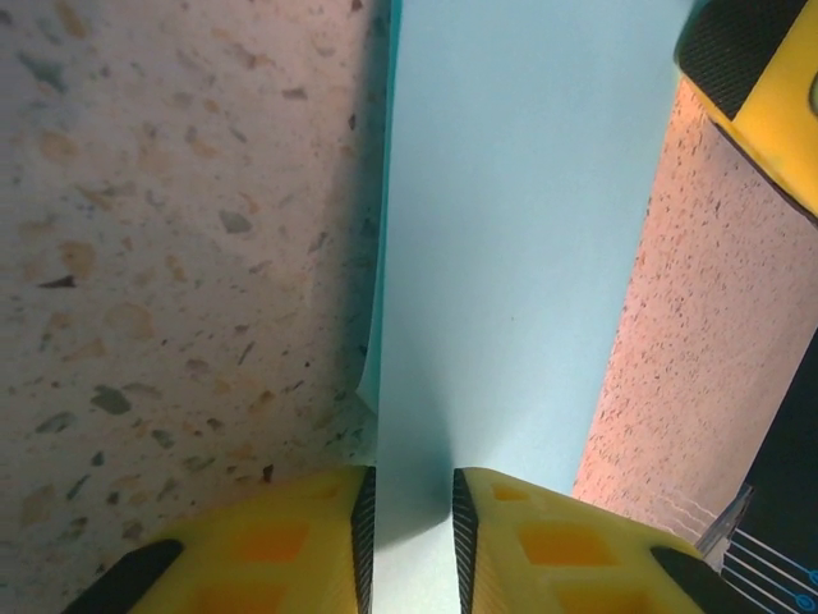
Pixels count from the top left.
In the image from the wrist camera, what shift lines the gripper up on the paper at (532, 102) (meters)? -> right by 0.02 m and up by 0.06 m
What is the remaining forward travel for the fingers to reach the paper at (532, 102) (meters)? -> 0.03 m
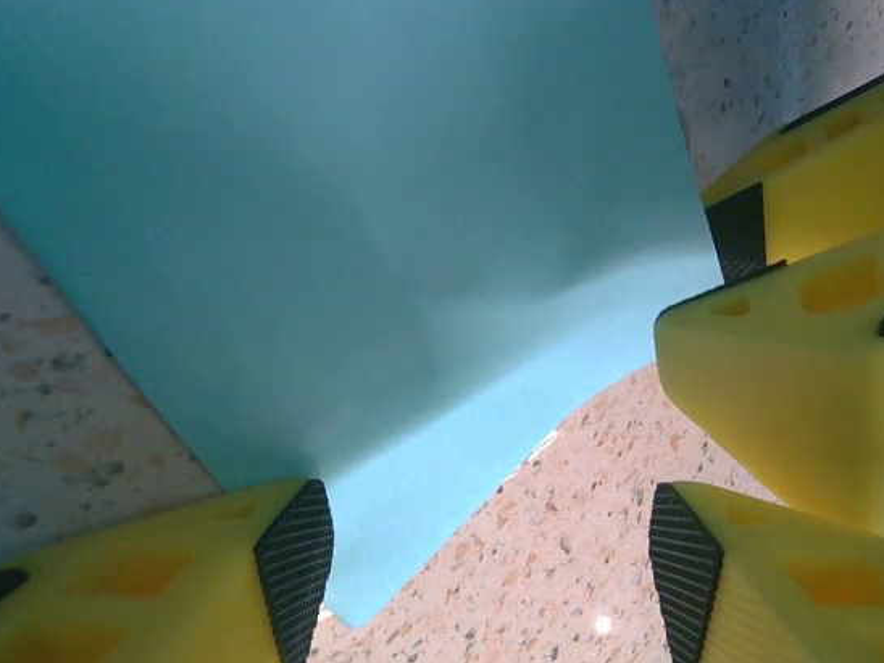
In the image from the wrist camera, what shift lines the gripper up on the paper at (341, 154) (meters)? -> left by 0.02 m and up by 0.05 m
